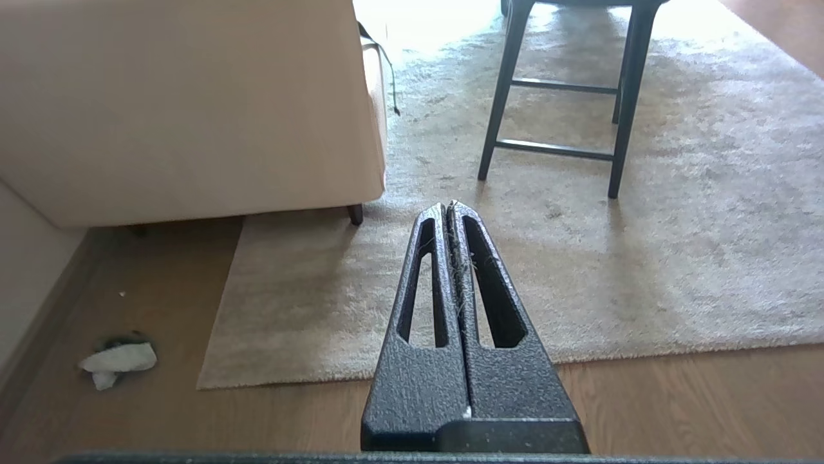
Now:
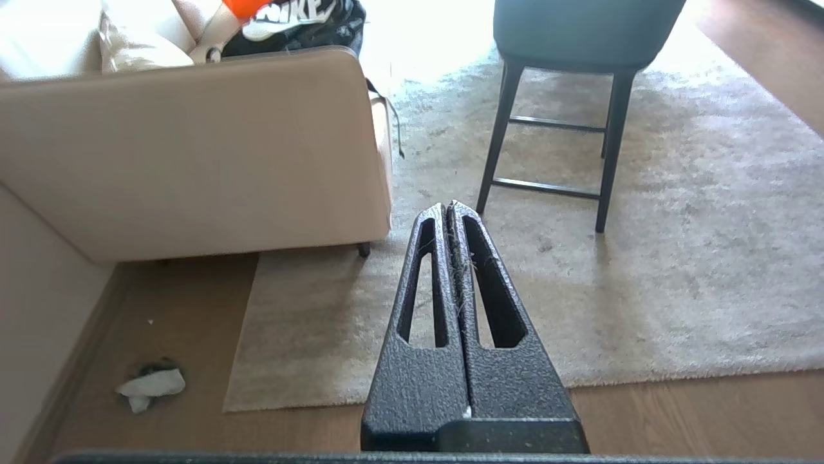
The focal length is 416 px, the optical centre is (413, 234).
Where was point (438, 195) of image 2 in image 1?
[436, 162]
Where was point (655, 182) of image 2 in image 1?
[671, 147]
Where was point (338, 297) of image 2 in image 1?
[328, 266]
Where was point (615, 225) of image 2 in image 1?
[629, 190]
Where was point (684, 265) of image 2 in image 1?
[707, 231]
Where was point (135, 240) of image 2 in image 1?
[102, 201]
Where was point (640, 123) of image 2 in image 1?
[653, 88]
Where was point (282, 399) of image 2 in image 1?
[263, 375]
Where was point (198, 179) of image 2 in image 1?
[167, 125]
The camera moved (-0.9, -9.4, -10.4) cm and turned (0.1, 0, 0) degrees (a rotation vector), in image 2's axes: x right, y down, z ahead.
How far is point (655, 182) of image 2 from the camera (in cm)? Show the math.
In image 1: (671, 147)
Lens distortion: small
Corrected for the turn = (671, 147) rotated by (-0.1, 0, 0) degrees = (671, 148)
Shift in y = 148 − 182 = -34 px
Pixels from centre = 148 − 234 = -86 px
Depth = (focal length × move down − pixels from centre × move ahead) ÷ shift = (416 × (-9.4) − (-86) × (-10.4)) ÷ (-34) = (-3910.4 − 894.4) ÷ (-34) = -4804.8 ÷ (-34) = 141.3 cm
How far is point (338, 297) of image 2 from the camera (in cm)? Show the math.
In image 1: (328, 266)
Lens distortion: small
Corrected for the turn = (328, 266) rotated by (-0.1, 0, 0) degrees = (328, 267)
Shift in y = 267 − 297 = -30 px
Pixels from centre = 267 − 234 = 33 px
Depth = (focal length × move down − pixels from centre × move ahead) ÷ shift = (416 × (-9.4) − 33 × (-10.4)) ÷ (-30) = (-3910.4 − (-343.2)) ÷ (-30) = -3567.2 ÷ (-30) = 118.9 cm
